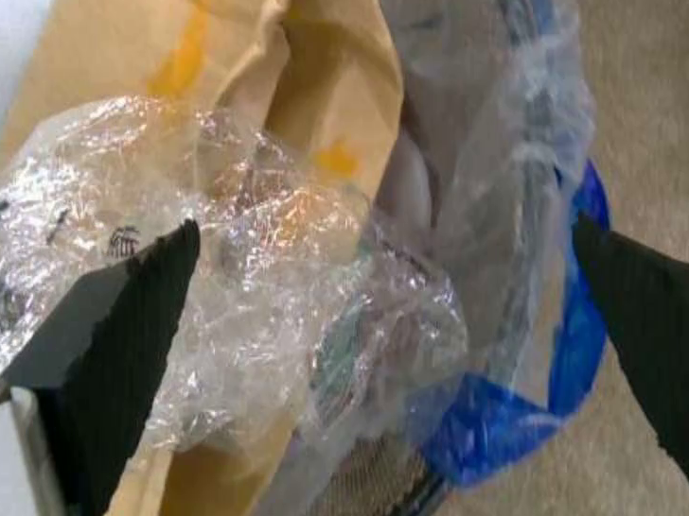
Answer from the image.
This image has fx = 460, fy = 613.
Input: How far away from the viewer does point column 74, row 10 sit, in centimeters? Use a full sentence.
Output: The distance between the lens and point column 74, row 10 is 17.2 cm.
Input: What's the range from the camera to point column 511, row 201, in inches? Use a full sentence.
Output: The distance between the lens and point column 511, row 201 is 6.6 in.
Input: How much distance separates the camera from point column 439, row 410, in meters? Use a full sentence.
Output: From the viewpoint of this photo, point column 439, row 410 is 0.170 m away.
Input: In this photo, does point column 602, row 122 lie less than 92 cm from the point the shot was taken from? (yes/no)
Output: Yes.
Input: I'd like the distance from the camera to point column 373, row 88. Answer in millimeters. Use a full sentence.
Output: In this image, the depth of point column 373, row 88 is roughly 213 mm.
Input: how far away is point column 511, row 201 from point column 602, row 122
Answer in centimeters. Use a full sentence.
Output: Point column 602, row 122 and point column 511, row 201 are 39.1 cm apart.
